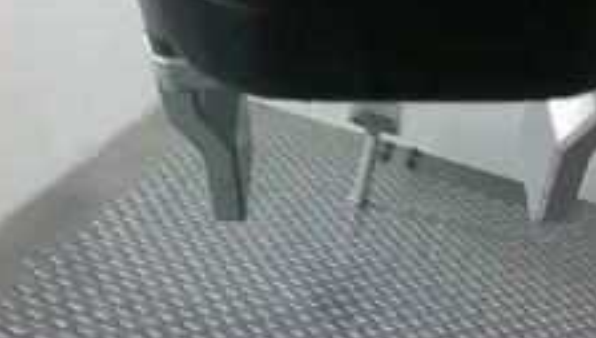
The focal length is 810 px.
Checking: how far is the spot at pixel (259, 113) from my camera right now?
About 924 mm from the camera.

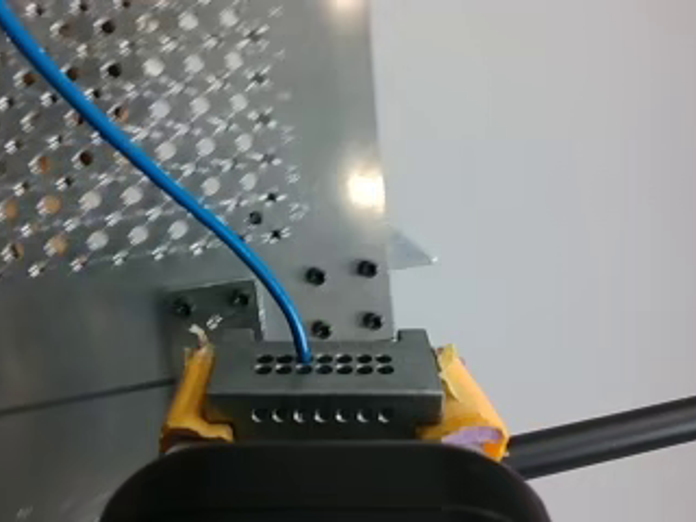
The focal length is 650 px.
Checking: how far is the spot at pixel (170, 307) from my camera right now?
About 336 mm from the camera.

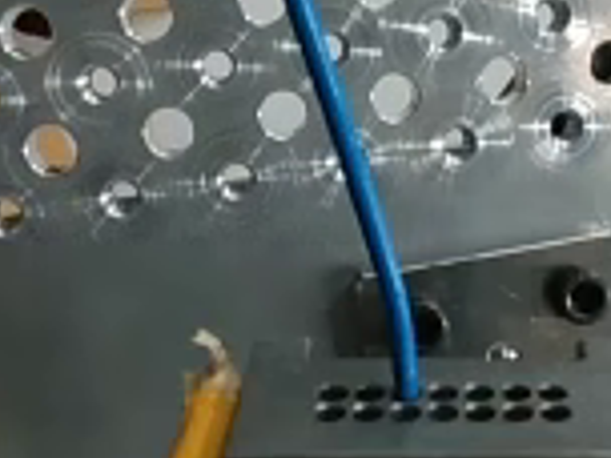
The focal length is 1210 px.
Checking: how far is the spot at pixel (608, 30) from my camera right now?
About 214 mm from the camera.

